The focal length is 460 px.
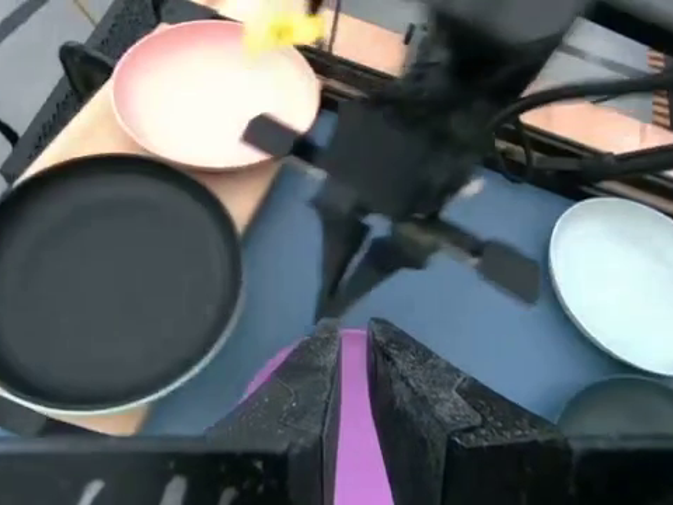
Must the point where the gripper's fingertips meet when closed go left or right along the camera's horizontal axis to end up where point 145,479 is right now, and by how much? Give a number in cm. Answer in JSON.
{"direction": "left", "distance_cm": 2.1}

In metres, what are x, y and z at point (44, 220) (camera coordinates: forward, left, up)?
(0.343, 0.228, 0.025)

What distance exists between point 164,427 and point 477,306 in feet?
0.991

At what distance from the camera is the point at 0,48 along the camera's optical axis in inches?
60.71

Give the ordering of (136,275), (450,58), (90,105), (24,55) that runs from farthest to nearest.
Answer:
(24,55)
(90,105)
(136,275)
(450,58)

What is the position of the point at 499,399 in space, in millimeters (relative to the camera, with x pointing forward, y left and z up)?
(66, -23, -21)

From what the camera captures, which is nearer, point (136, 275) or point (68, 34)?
point (136, 275)

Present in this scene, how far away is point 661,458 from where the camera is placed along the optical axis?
0.036 metres

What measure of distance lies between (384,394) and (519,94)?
0.680ft

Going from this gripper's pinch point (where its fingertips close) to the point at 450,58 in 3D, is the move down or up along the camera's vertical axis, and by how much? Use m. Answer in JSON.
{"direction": "up", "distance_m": 0.113}

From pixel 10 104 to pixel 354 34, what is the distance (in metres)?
1.399

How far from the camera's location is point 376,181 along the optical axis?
241mm

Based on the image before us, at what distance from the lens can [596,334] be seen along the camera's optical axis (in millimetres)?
439

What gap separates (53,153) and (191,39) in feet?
0.562

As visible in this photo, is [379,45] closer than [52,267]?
No

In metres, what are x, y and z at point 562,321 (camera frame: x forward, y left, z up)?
(0.455, -0.224, -0.069)

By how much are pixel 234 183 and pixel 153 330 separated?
15.9cm

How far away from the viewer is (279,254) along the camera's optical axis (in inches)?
17.24

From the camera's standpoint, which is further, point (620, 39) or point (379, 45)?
point (620, 39)

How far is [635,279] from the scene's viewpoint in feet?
1.610

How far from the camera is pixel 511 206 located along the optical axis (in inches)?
20.25

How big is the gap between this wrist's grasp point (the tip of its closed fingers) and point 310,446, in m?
0.076

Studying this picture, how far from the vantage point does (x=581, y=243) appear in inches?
19.59

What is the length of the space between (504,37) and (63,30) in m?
1.950

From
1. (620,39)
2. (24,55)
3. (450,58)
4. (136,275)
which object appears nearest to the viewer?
(450,58)

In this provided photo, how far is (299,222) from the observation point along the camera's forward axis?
458mm

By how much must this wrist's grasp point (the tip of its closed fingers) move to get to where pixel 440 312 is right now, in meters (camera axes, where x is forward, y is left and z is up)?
(0.329, -0.094, -0.037)
